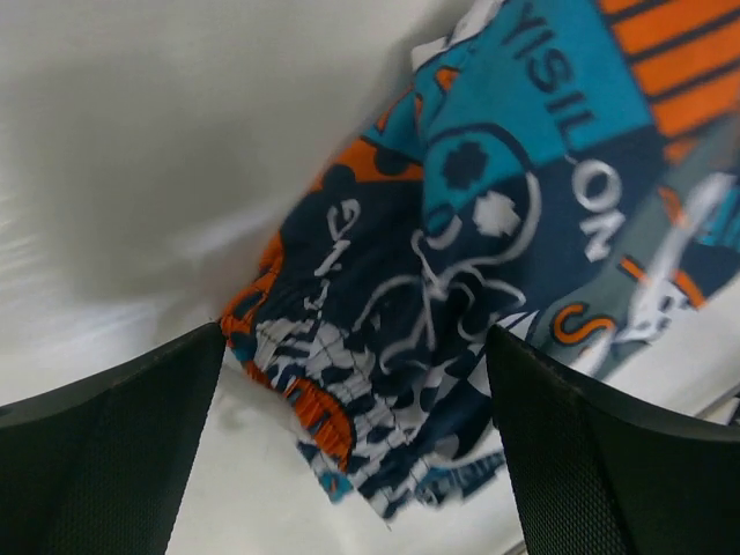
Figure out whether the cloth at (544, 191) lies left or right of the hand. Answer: Right
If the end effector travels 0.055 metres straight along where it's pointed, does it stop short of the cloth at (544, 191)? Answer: Nope
